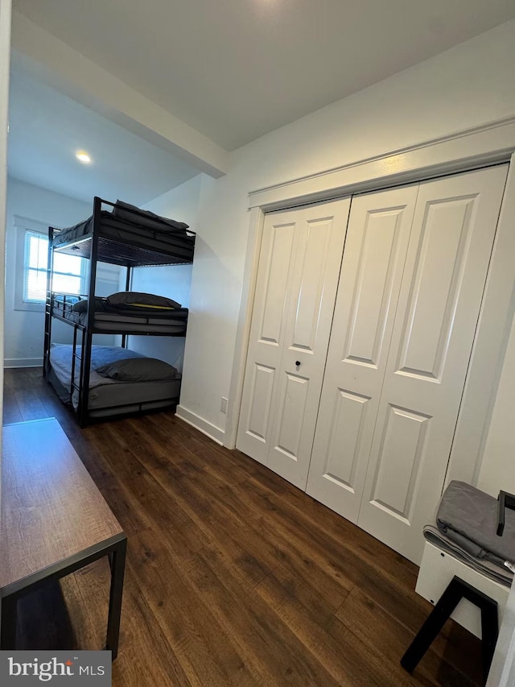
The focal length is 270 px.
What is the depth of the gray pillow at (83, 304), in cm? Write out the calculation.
Edge pixels: (71, 307), (104, 303)
Real size ≈ 29.2 cm
Apparent size = √((104 − 71)² + (307 − 303)²) = 33 px
Depth = focal length × real size ÷ apparent size = 270 × 29.2 ÷ 33 = 238.9 cm
